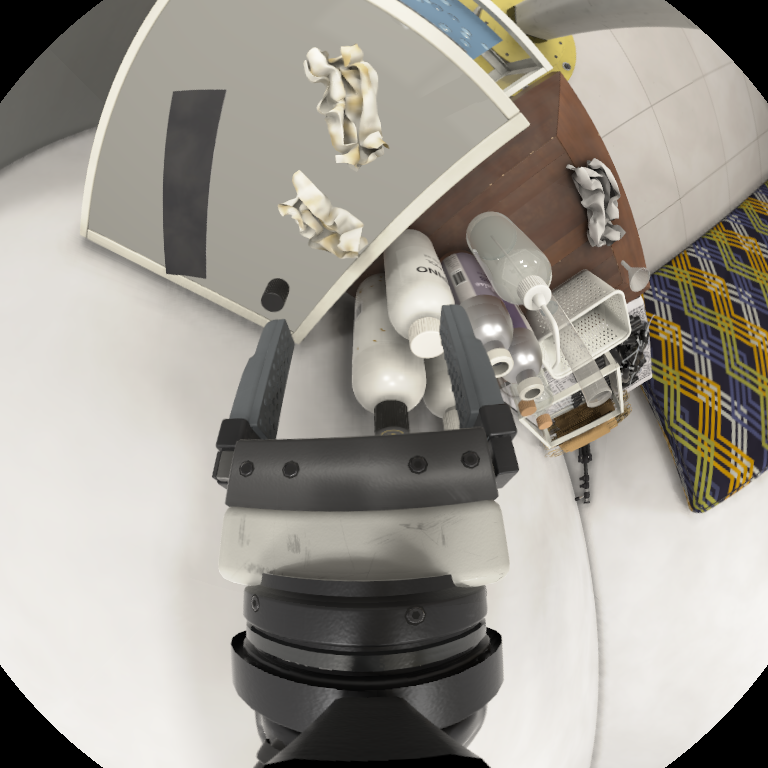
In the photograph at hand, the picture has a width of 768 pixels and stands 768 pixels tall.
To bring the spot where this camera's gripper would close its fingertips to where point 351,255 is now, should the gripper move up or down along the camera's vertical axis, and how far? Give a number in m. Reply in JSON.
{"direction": "up", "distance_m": 0.076}

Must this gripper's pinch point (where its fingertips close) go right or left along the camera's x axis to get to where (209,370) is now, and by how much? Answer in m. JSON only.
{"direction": "left", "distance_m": 0.158}

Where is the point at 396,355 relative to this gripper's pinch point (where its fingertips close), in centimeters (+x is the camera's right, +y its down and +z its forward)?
(2.2, -0.3, 17.1)

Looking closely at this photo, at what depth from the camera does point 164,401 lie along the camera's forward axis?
0.638 ft

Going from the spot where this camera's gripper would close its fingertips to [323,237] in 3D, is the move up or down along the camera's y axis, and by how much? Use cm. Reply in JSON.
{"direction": "up", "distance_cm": 9.7}

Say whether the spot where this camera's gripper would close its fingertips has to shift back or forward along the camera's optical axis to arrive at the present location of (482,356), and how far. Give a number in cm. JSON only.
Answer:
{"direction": "back", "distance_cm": 2.8}

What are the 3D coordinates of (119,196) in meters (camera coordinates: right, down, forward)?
(-0.316, -0.224, 0.183)

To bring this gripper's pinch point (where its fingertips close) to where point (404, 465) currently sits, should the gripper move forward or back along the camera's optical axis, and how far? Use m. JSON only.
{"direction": "back", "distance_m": 0.061}

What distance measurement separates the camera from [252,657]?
3.5 centimetres

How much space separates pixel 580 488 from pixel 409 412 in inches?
38.54

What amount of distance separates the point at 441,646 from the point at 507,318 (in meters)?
0.304

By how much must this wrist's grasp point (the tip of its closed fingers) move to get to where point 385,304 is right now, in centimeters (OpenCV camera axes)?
(1.1, -7.3, 22.3)

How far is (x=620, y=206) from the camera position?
0.277m

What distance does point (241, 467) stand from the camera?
68 millimetres

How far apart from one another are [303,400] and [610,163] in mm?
532

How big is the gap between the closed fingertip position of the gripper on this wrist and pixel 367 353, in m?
0.182

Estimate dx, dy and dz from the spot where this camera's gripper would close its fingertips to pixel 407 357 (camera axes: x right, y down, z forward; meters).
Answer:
(0.034, -0.001, 0.175)

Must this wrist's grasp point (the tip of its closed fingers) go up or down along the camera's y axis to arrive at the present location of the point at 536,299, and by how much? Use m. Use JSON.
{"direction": "up", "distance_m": 0.056}

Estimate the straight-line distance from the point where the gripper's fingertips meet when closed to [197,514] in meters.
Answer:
0.191

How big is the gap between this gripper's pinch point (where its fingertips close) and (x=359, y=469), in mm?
77
